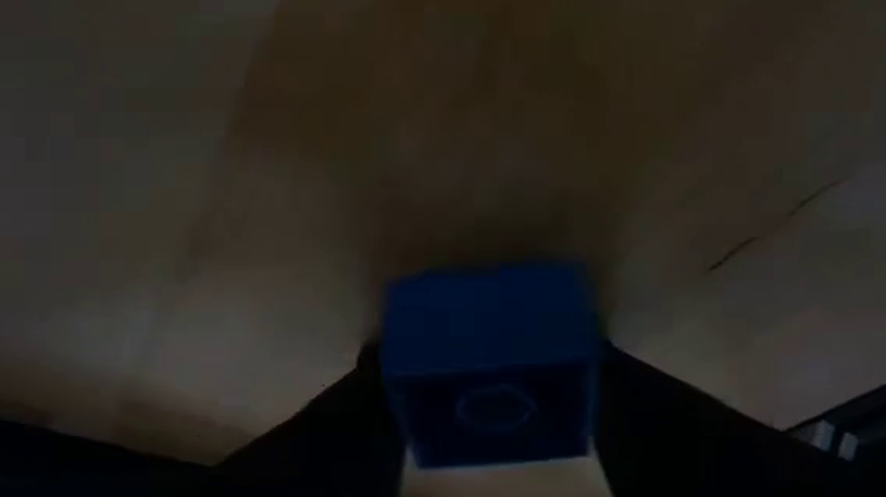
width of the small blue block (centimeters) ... 3
